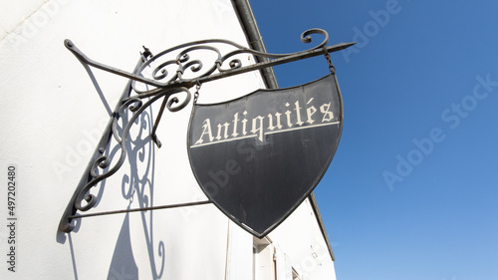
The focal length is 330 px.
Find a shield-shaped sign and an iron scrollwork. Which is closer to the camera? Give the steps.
Shield-shaped sign: at (266, 149), depth ≈ 103.2 cm
Iron scrollwork: at (168, 89), depth ≈ 130.8 cm
Comparison: 103.2 < 130.8
Closer to the camera: shield-shaped sign
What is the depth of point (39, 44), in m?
1.167
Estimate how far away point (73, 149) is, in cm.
121.3
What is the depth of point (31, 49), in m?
1.135
